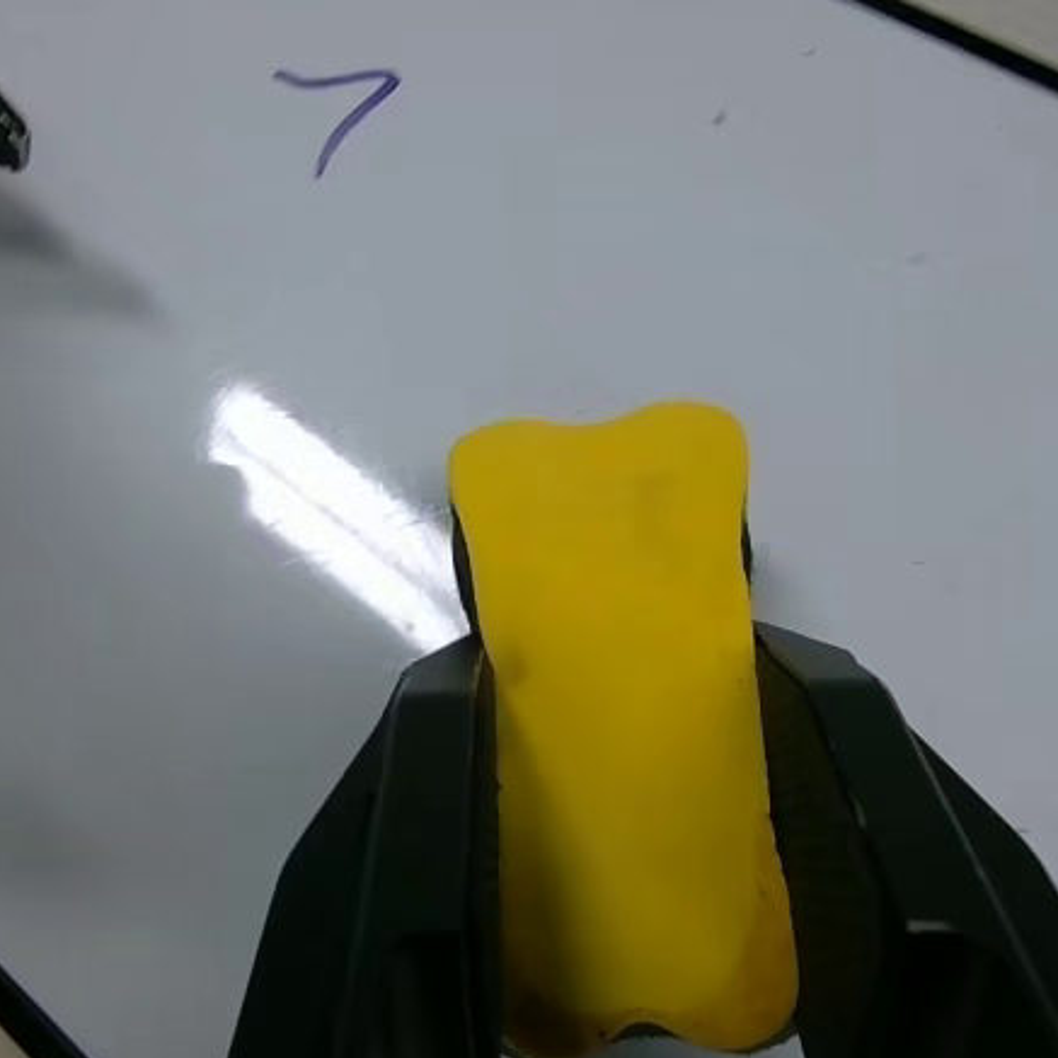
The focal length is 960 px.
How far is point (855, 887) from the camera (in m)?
0.067
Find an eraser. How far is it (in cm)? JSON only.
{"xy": [621, 705], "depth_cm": 9.3}
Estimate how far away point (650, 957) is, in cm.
8.5
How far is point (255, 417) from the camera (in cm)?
14.3
